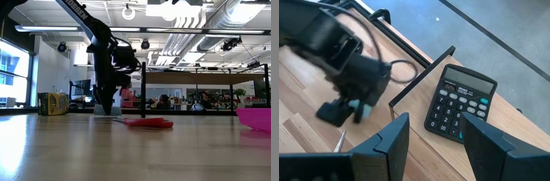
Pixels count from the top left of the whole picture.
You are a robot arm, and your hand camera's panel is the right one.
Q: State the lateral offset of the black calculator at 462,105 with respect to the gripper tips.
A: About 0.072 metres right, I think.
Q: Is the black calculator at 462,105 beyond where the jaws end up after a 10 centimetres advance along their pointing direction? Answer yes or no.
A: Yes
